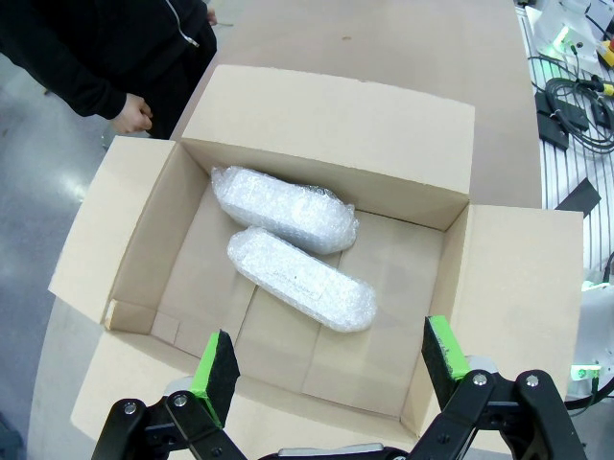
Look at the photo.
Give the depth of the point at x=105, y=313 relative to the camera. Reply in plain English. The distance from the camera to the point at x=105, y=313 is 0.341 m.
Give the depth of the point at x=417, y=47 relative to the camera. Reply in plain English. The distance from the camera to the point at x=417, y=47 is 0.544 m.
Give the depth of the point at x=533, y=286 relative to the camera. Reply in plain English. The distance from the camera to the point at x=533, y=286 is 0.281 m.
